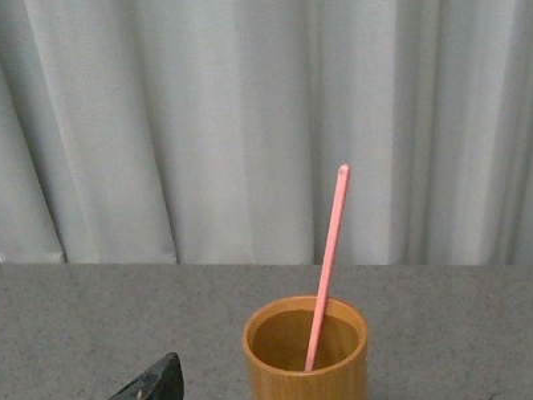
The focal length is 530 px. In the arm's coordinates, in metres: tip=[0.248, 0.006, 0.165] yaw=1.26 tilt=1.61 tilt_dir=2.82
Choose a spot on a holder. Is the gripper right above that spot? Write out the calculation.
Holder: at (309, 399)
Where the gripper would land: below the picture
Offset right in the picture ≈ -0.035 m
Offset up in the picture ≈ 0.164 m
Picture right, in the arm's axes = (cos(yaw), sin(yaw)) = (cos(1.26), sin(1.26)) = (0.306, 0.952)
Picture up, in the arm's axes = (-sin(yaw), cos(yaw)) = (-0.952, 0.306)
Move = offset right × picture right + offset up × picture up = -0.035 × (0.306, 0.952) + 0.164 × (-0.952, 0.306) = (-0.167, 0.017) m
New position = tip + move = (0.248, 0.006) + (-0.167, 0.017) = (0.081, 0.023) m
Distance to move = √((-0.167)² + 0.017²) = 0.168 m
Lined up (within 0.02 m)? 0.168 ≥ 0.02, so no
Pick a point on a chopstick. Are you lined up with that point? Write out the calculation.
Chopstick: at (326, 265)
Where the gripper would land: below the picture
Offset right in the picture ≈ -0.024 m
Offset up in the picture ≈ 0.242 m
Picture right, in the arm's axes = (cos(yaw), sin(yaw)) = (cos(1.26), sin(1.26)) = (0.306, 0.952)
Picture up, in the arm's axes = (-sin(yaw), cos(yaw)) = (-0.952, 0.306)
Move = offset right × picture right + offset up × picture up = -0.024 × (0.306, 0.952) + 0.242 × (-0.952, 0.306) = (-0.238, 0.051) m
New position = tip + move = (0.248, 0.006) + (-0.238, 0.051) = (0.010, 0.057) m
Distance to move = √((-0.238)² + 0.051²) = 0.243 m
Lined up (within 0.02 m)? 0.243 ≥ 0.02, so no
